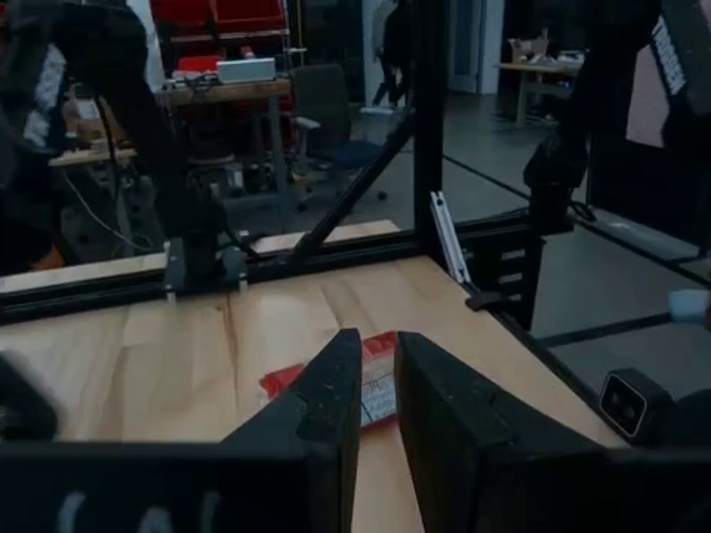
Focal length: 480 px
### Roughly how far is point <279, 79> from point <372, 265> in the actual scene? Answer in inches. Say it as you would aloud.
Seventy-eight inches

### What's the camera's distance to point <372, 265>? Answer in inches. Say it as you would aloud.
Thirty inches

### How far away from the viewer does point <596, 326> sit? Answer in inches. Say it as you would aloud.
Eighty-four inches

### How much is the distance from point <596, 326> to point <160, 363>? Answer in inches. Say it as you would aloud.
Eighty inches

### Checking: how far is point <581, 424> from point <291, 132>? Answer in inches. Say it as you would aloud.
One hundred twenty-three inches

